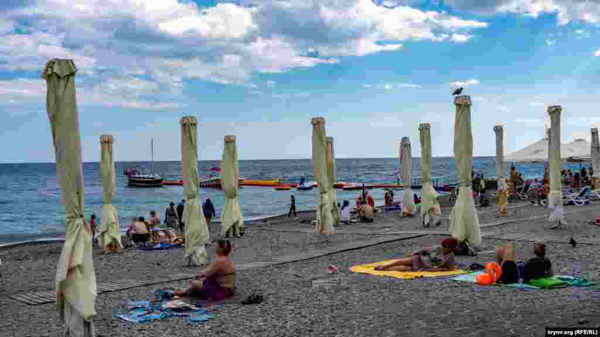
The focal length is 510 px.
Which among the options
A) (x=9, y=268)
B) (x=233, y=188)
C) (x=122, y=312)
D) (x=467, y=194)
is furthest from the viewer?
(x=233, y=188)

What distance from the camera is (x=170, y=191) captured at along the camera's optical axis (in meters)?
64.6

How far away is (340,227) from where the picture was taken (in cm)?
1827

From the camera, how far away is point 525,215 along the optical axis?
1684 cm

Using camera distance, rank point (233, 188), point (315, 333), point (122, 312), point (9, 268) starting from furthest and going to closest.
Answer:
point (233, 188) > point (9, 268) > point (122, 312) > point (315, 333)

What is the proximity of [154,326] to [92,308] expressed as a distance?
897mm

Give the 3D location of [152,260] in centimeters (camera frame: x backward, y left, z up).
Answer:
(-1244, 360, -225)

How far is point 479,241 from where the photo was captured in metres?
10.5

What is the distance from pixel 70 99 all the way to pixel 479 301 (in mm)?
5513

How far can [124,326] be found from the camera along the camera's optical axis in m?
6.15

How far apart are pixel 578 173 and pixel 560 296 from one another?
19120mm

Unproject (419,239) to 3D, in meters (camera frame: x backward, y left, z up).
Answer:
(-12.70, -2.98, -1.77)

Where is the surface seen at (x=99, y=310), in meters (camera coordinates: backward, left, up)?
(-6.93, 2.71, -1.92)

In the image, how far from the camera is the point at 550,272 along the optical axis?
7637 millimetres

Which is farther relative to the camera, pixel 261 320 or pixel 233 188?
pixel 233 188

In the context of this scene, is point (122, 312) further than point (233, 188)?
No

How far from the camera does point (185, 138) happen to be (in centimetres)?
1131

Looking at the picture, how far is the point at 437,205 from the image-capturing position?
632 inches

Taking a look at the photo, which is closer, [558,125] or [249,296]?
[249,296]

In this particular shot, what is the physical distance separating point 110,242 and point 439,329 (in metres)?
10.9

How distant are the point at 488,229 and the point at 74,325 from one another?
1143cm

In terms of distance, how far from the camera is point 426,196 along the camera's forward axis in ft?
52.7

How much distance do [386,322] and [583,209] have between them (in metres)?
13.6
